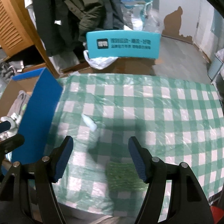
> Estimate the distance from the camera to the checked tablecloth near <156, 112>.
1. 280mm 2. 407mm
1. 280mm
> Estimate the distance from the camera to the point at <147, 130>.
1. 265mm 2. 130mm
1. 265mm
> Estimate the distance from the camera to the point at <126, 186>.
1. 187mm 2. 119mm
1. 187mm
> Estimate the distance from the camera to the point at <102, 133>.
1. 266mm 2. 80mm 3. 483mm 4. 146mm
1. 266mm
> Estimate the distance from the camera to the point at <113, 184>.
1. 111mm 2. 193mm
2. 193mm
